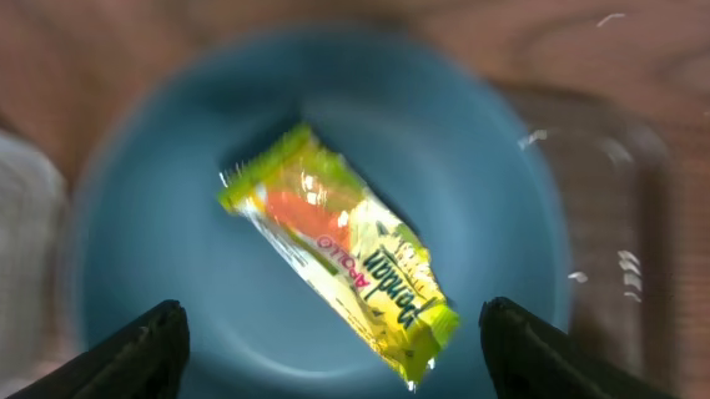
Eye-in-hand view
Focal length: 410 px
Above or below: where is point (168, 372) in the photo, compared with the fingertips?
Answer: Below
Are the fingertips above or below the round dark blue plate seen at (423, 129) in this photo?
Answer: Below
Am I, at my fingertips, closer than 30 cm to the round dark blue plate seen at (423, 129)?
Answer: Yes
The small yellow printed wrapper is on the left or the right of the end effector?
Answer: Right
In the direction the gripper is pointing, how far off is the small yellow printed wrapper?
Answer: 8.2 cm
